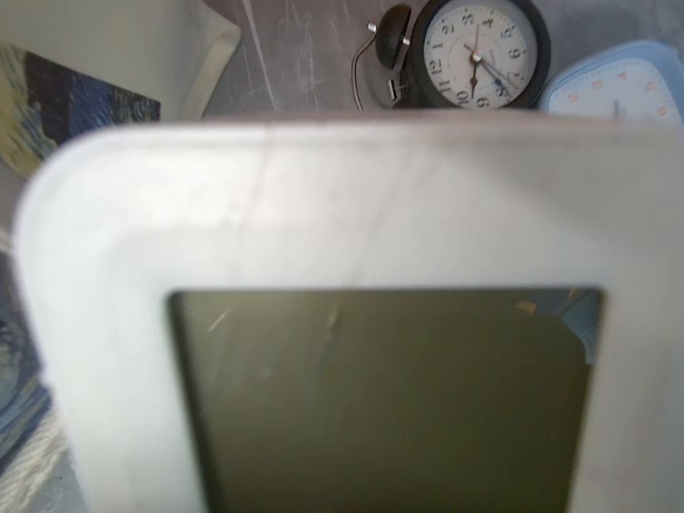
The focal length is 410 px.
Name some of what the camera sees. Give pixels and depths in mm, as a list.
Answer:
- alarm clock [374, 205]: 45 mm
- black round clock [483, 49]: 232 mm

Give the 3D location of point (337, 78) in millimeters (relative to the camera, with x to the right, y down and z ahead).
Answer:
(-2, -113, 277)

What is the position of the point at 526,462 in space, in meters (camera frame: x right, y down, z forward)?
(0.027, 0.027, 0.058)

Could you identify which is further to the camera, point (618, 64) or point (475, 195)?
point (618, 64)

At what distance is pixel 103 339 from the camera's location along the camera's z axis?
0.053 metres

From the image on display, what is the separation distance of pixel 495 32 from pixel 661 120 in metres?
0.115

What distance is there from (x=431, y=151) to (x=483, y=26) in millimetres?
234

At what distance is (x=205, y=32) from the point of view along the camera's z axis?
0.898 feet

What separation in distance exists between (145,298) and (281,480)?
1.23 inches

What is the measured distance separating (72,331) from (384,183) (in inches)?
1.57

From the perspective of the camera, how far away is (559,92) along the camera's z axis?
237 mm

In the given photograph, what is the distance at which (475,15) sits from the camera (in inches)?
9.07

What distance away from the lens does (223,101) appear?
0.282 meters

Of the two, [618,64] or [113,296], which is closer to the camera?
[113,296]

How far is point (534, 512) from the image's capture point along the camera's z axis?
60 millimetres

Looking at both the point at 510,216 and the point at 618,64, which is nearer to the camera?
the point at 510,216

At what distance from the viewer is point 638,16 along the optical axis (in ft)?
0.864

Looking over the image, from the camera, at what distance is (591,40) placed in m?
0.266
